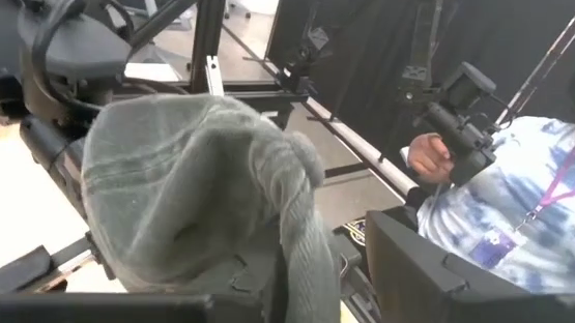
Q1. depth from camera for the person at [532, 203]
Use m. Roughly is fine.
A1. 0.67

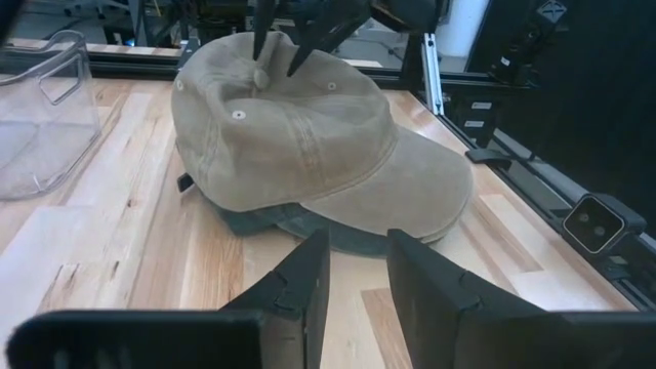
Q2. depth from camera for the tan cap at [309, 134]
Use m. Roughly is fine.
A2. 0.23

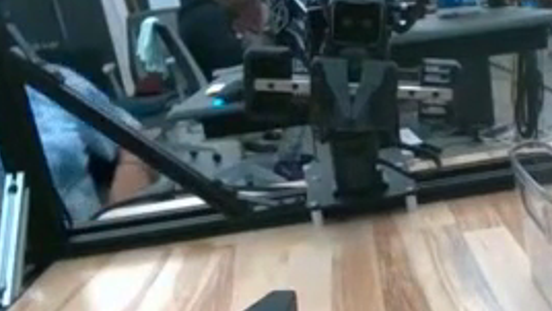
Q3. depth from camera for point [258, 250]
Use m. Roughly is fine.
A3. 0.71

